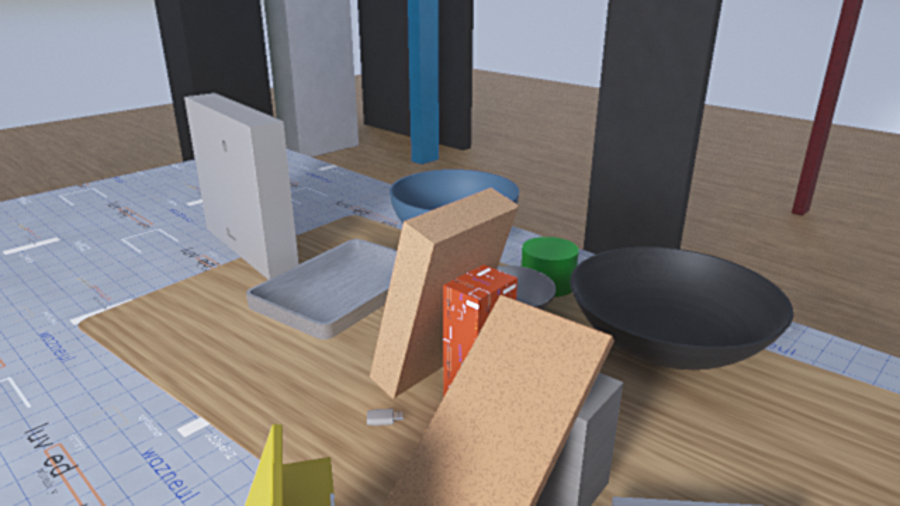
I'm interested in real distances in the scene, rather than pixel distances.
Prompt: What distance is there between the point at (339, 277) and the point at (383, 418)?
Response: 0.24 metres.

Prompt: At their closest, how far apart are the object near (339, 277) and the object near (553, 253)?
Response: 0.10 metres.

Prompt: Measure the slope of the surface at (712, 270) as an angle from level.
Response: 62°.

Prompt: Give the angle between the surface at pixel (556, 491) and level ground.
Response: 90°.

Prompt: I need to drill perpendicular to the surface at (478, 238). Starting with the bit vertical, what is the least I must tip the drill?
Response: 73°.

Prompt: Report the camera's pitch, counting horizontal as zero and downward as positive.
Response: 25°.

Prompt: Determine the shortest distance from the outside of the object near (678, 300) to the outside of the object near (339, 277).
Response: 0.16 metres.

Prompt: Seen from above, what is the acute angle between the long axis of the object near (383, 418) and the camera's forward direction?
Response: 85°.

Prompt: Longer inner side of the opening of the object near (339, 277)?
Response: 0.15 metres.

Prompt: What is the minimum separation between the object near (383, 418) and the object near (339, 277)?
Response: 0.11 metres.

